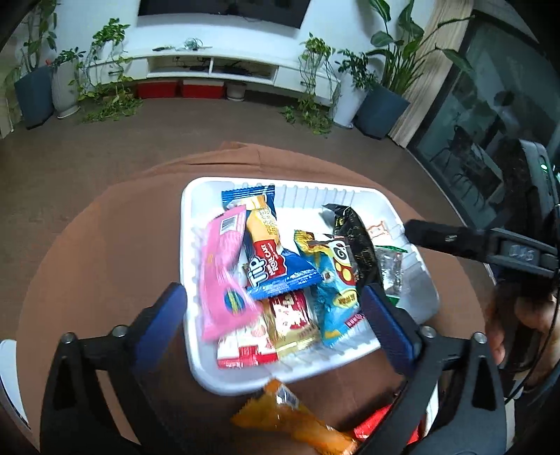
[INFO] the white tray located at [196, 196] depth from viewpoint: 0.210 meters
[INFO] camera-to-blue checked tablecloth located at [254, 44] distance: not in the image
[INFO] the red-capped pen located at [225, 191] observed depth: no red-capped pen in view
